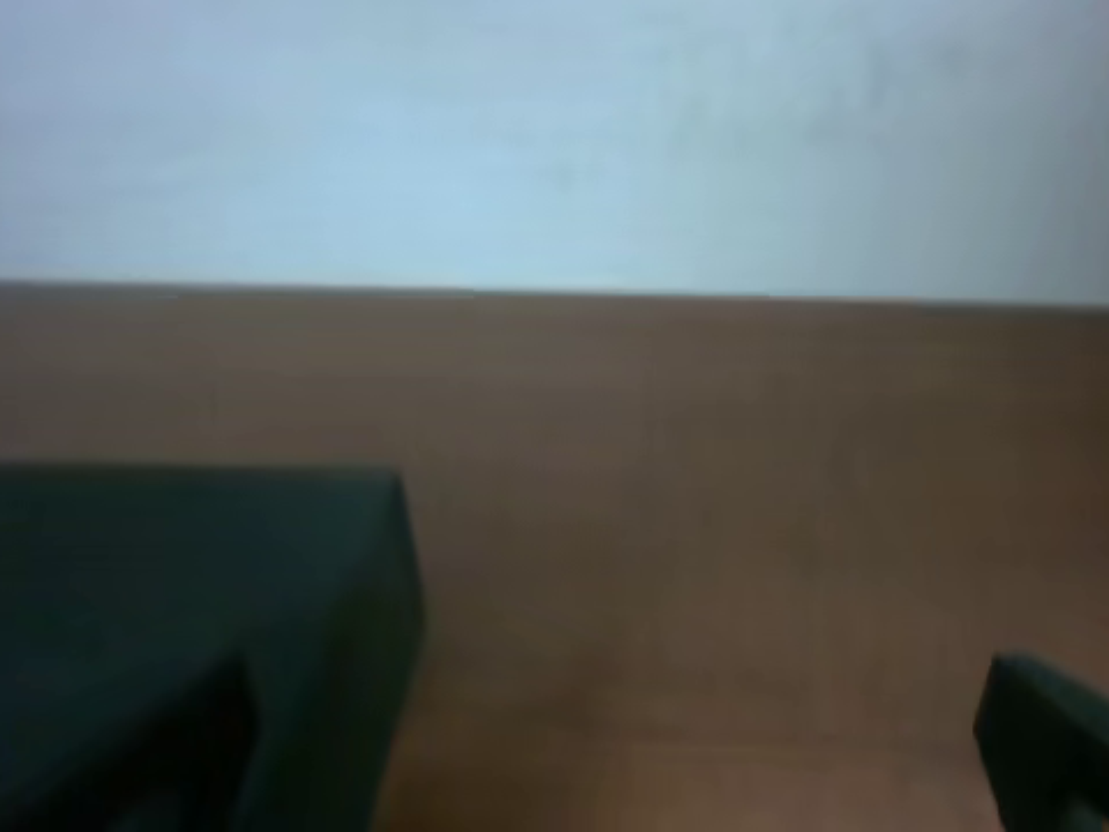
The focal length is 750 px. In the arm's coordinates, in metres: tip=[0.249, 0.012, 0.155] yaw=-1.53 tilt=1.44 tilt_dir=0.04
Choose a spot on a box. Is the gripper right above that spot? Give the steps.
Box: at (114, 604)
Going straight down, the gripper lands: below the image
Error right in the image ≈ -0.149 m
Error up in the image ≈ 0.094 m
Image right, in the arm's axes = (cos(yaw), sin(yaw)) = (cos(-1.53), sin(-1.53)) = (0.041, -0.999)
Image up, in the arm's axes = (-sin(yaw), cos(yaw)) = (0.999, 0.041)
Move = error right · image right + error up · image up = -0.149 · (0.041, -0.999) + 0.094 · (0.999, 0.041) = (0.088, 0.153) m
New position = tip + move = (0.249, 0.012) + (0.088, 0.153) = (0.337, 0.165) m
Distance to move = √(0.088² + 0.153²) = 0.177 m
Lined up (within 0.02 m)? 0.177 ≥ 0.02, so no
